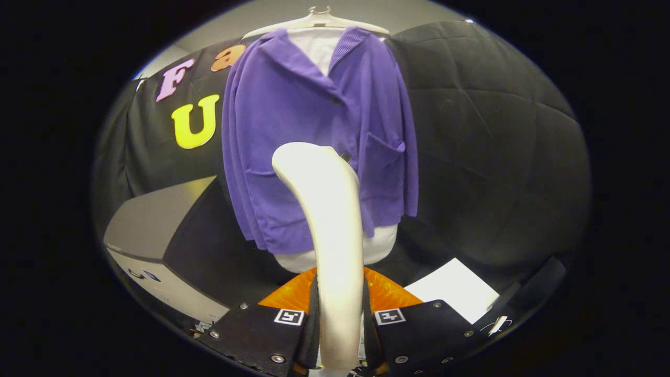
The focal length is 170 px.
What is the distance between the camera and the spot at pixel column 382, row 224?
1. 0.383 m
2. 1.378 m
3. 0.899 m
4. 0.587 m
1. 0.383 m
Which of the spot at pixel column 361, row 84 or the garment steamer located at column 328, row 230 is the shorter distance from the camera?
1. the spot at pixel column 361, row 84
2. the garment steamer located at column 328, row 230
2. the garment steamer located at column 328, row 230
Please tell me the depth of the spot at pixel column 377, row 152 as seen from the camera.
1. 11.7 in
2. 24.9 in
1. 11.7 in
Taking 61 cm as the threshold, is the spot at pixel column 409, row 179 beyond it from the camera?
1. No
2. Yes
1. No
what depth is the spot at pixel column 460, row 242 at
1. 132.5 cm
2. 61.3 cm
2. 61.3 cm
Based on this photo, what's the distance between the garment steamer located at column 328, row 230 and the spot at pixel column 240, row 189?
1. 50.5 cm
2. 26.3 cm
2. 26.3 cm
